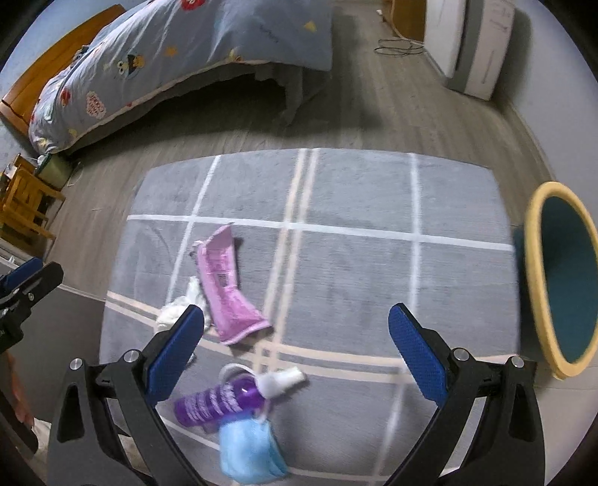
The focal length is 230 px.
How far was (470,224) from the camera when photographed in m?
0.19

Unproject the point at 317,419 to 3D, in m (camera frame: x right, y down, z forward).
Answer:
(0.018, 0.154, 0.159)

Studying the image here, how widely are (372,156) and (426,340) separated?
0.22m

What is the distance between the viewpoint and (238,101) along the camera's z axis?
27.85 inches

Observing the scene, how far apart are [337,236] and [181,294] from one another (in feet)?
0.57

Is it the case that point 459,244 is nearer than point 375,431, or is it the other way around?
point 375,431

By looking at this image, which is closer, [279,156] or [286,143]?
[279,156]

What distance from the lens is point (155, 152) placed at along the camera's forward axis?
695mm

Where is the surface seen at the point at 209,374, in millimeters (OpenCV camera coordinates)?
(-86, 127, 189)

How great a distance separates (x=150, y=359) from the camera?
6.2 cm

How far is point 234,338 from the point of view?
0.18 meters

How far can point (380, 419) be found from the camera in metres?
0.15

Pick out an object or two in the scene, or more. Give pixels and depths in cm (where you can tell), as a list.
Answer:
- white cabinet (471, 41)
- pink foil wrapper (224, 284): 20.5 cm
- crumpled white tissue (179, 307)

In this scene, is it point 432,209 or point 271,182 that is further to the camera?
point 271,182

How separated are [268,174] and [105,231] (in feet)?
2.43

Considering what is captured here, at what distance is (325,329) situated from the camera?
0.622 feet

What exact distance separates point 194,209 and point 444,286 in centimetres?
28.7

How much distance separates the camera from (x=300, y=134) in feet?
1.92
